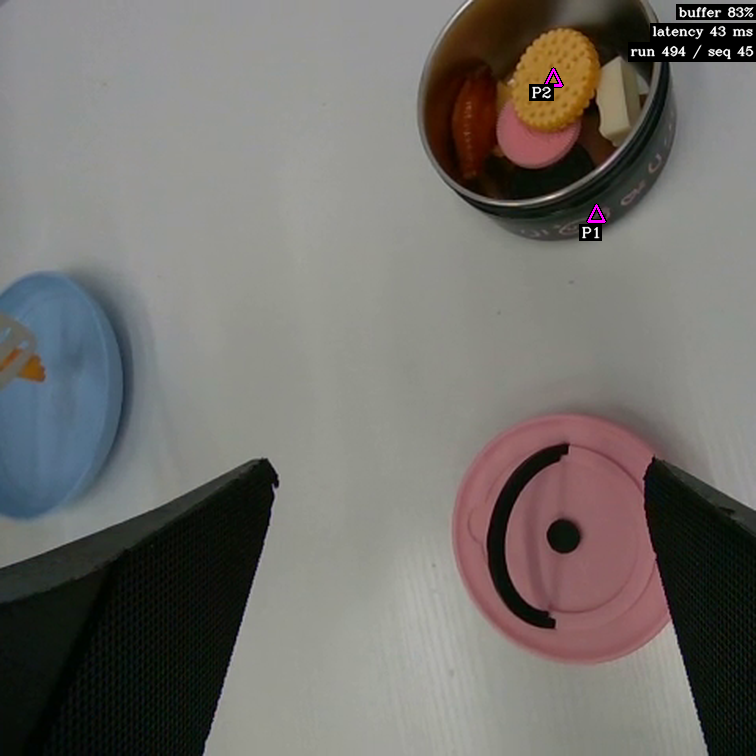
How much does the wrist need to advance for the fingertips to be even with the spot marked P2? Roughly 9 inches
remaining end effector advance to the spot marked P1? Roughly 7 inches
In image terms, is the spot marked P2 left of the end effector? No
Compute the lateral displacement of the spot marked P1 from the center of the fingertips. 3 inches right
